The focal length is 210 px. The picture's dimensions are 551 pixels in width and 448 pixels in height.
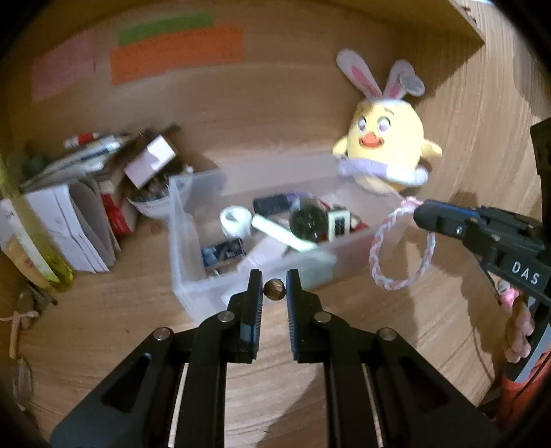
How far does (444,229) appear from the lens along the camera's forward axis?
0.112m

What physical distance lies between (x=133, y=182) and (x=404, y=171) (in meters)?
0.400

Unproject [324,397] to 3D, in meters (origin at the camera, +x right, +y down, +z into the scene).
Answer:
(0.042, 0.148, 0.130)

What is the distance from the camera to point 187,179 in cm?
24.0

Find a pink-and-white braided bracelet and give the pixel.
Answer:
(396, 248)

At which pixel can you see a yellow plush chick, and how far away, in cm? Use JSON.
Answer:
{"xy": [386, 155], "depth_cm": 29.0}

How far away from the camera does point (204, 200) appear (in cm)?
26.8

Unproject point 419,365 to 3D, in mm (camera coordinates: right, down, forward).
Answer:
(48, 47, 46)

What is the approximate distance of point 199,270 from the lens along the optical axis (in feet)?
0.710

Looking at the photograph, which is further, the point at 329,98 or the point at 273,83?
the point at 329,98

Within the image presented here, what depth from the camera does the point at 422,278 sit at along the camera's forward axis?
8.75 inches

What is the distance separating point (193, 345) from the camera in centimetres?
6.1

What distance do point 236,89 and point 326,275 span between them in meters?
0.297

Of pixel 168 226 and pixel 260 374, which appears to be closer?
pixel 260 374

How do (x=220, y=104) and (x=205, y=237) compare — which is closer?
(x=205, y=237)

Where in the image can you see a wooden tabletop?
[103,321]

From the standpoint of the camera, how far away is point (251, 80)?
0.280 metres

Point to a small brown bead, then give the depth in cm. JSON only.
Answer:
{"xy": [274, 288], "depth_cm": 12.2}

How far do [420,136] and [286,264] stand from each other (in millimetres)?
314

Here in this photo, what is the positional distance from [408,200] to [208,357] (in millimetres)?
164

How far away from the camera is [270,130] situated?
1.144ft
